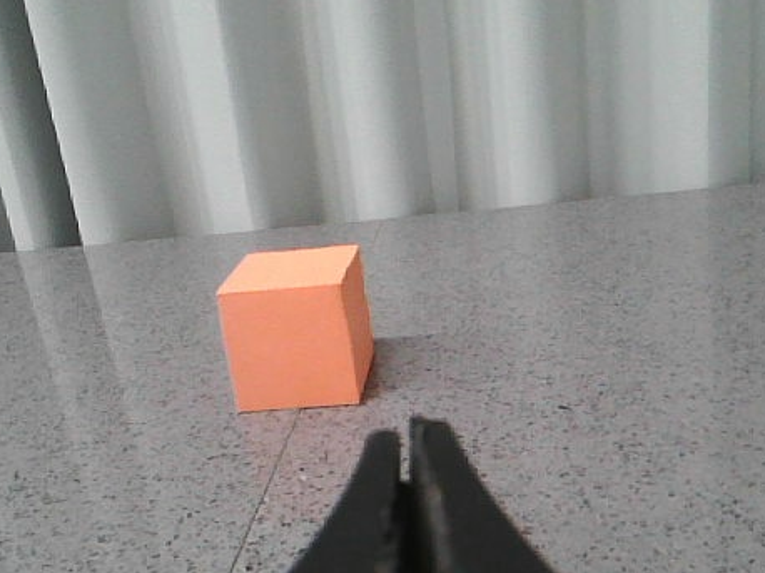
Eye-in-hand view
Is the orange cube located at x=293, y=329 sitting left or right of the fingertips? left
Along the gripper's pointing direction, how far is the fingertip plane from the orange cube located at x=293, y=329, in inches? 9.9 inches
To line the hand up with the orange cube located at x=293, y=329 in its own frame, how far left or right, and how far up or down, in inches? left: 2.1 inches; down: 3.7 inches
